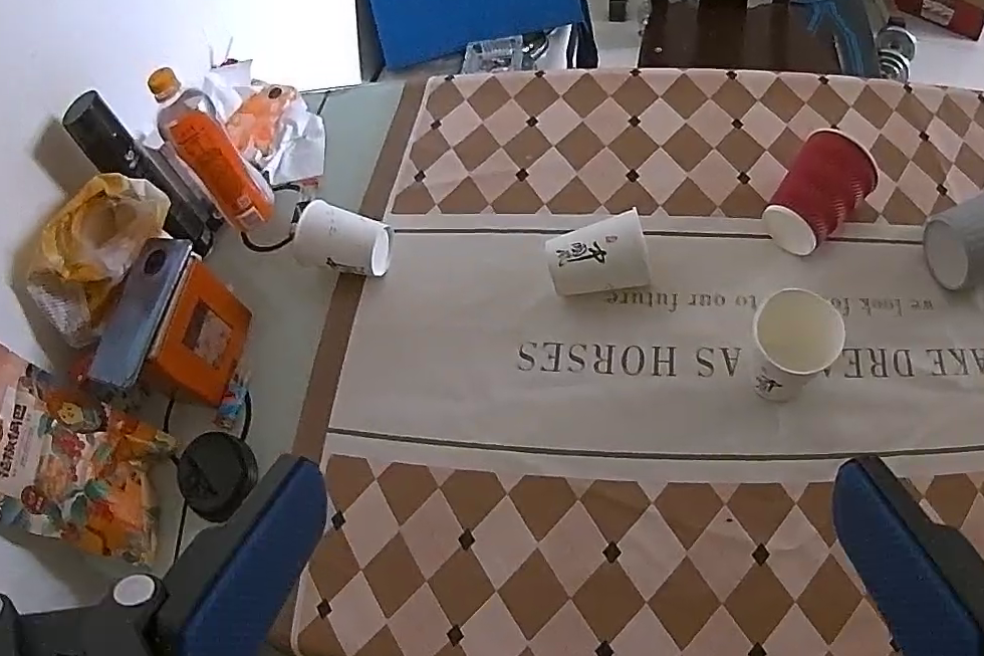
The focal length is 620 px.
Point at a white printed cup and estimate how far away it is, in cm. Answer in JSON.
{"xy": [600, 256], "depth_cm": 53.2}
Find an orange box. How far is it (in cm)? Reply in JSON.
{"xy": [196, 335], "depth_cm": 50.8}
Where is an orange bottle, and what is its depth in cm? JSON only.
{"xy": [211, 150], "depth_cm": 55.1}
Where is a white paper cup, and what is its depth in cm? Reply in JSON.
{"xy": [792, 347], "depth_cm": 46.7}
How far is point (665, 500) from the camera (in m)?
0.473
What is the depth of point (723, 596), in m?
0.427
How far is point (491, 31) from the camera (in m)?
1.198
